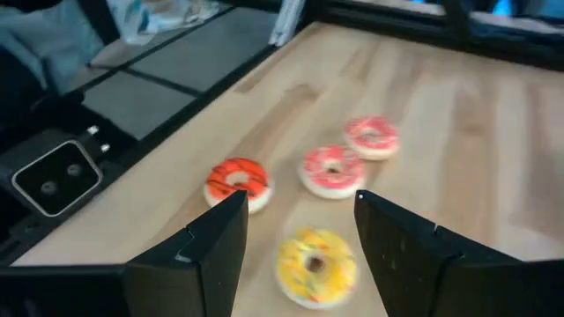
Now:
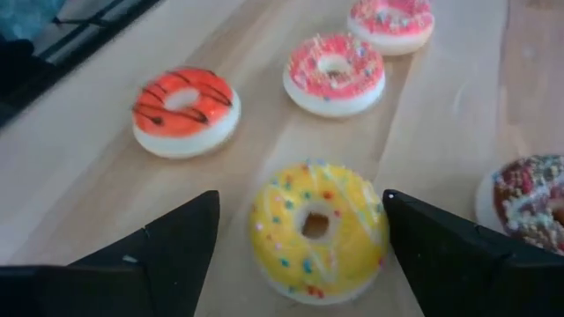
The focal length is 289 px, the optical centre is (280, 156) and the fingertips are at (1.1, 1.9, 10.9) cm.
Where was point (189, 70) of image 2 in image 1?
[242, 160]
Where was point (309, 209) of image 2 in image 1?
[313, 254]
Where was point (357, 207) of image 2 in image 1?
[340, 256]
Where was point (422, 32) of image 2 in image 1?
[390, 148]
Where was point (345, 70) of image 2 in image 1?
[340, 170]
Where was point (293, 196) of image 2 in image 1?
[304, 246]
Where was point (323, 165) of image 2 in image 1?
[322, 229]
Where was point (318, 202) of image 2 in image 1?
[318, 251]
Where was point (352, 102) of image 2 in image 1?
[342, 190]
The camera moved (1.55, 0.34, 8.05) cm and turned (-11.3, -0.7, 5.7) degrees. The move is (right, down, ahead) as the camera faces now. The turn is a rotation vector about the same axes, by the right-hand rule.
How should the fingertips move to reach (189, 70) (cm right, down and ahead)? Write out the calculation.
Match in image 1: (242, 160)
Lens distortion: small
Corrected for the turn = (242, 160) rotated by (11.3, 0.7, -5.7) degrees = (243, 106)
Parallax in x = 243 - 189 = 54 px
Pixels from centre = 243 - 280 = -37 px
Depth = (focal length · move right - pixels from centre · move ahead) / parallax = (289 · 1.55 - (-37) · 8.05) / 54 = (447.95 - (-297.85)) / 54 = 745.8 / 54 = 13.8 cm
Right of the camera = (x - centre x) · depth / focal length = (189 - 280) · 13.8 / 289 = -4.3 cm
Down from the camera = (y - centre y) · depth / focal length = (70 - 156) · 13.8 / 289 = -4.1 cm
Offset = (right, down, depth) - fingertips = (-4.3, -4.1, 13.8) - (1.1, 1.9, 10.9) = (-5.4, -6.0, 2.9) cm
Between the fingers? no
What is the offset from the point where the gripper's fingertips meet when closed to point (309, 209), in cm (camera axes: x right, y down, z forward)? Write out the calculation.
Match in image 1: (313, 254)
Lens distortion: small
Corrected for the turn = (313, 254) rotated by (11.3, 0.7, -5.7) degrees = (321, 190)
Parallax in y = 190 - 209 = -19 px
Pixels from centre = 190 - 156 = 34 px
Depth = (focal length · move down - pixels from centre · move ahead) / parallax = (289 · 0.34 - 34 · 8.05) / (-19) = (98.26 - 273.7) / (-19) = -175.44 / (-19) = 9.2 cm
Right of the camera = (x - centre x) · depth / focal length = (309 - 280) · 9.2 / 289 = 0.9 cm
Down from the camera = (y - centre y) · depth / focal length = (209 - 156) · 9.2 / 289 = 1.7 cm
Offset = (right, down, depth) - fingertips = (0.9, 1.7, 9.2) - (1.1, 1.9, 10.9) = (-0.2, -0.2, -1.7) cm
Between the fingers? yes
